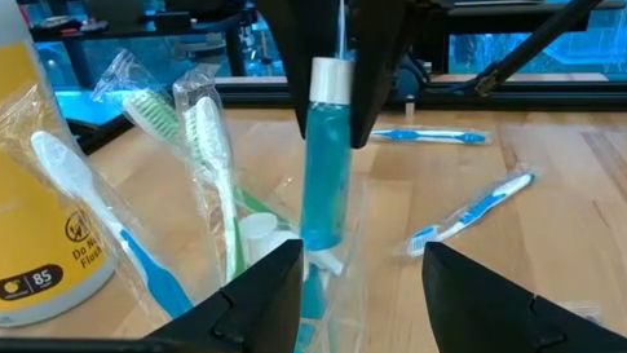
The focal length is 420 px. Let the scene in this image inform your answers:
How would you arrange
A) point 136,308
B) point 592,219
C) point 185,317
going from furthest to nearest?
point 592,219
point 136,308
point 185,317

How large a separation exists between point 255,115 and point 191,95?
467mm

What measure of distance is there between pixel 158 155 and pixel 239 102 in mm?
185

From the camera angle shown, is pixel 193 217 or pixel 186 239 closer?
pixel 186 239

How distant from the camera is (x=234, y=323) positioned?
0.206 ft

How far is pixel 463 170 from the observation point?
17.40 inches

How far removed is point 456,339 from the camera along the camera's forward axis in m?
0.083

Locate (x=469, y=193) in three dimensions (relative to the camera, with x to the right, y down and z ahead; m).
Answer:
(0.151, 0.016, 0.400)

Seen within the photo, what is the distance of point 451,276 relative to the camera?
0.279ft

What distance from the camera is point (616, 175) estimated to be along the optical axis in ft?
1.326

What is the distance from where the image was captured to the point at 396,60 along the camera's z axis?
18.9 cm

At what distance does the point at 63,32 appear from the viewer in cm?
205.6

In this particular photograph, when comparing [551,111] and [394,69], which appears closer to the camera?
[394,69]

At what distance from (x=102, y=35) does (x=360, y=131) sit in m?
2.164

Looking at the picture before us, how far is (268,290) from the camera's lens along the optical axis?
0.246ft

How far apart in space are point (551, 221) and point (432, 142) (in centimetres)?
18.5

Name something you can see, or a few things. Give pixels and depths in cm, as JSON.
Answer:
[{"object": "white cap", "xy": [331, 80], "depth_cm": 18.6}]

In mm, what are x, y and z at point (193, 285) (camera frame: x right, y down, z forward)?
(-94, 85, 326)
